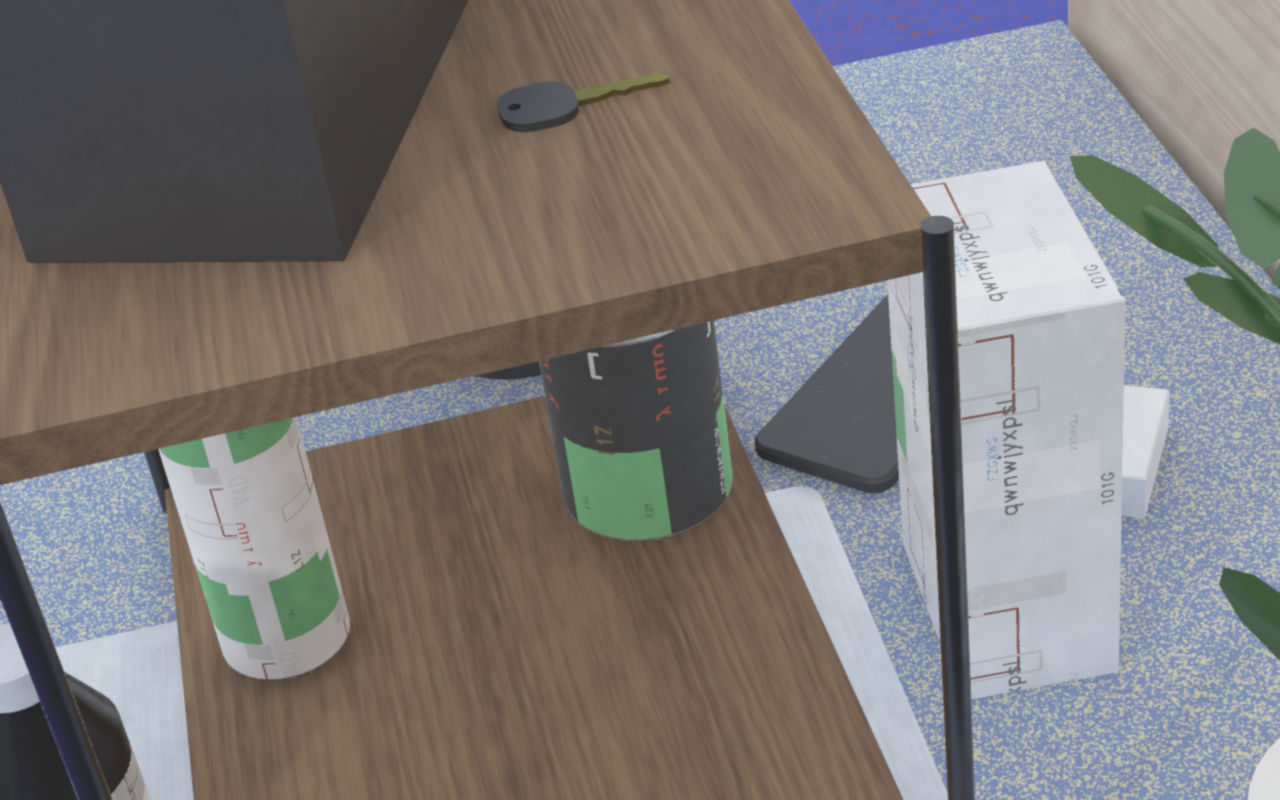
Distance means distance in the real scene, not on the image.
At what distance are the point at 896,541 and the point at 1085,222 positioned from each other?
0.259 m

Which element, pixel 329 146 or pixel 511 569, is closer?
pixel 329 146

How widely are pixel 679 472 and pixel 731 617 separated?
65 millimetres

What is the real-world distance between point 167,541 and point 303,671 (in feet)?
0.461

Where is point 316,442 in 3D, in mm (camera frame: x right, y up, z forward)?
(-152, -20, 1045)

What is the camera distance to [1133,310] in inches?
41.45

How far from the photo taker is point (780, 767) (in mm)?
826

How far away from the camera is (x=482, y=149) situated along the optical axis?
639 mm

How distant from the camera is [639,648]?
88.6cm

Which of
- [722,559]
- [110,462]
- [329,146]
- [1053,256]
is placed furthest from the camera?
[110,462]

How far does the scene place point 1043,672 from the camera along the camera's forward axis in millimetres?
858

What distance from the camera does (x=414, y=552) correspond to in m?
0.950

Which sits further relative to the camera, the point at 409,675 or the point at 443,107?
the point at 409,675

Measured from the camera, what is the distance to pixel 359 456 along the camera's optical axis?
3.310ft

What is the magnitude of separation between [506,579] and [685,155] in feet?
1.133

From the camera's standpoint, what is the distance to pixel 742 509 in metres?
0.948

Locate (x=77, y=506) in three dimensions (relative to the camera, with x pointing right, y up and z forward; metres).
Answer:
(-0.261, -0.049, 1.027)
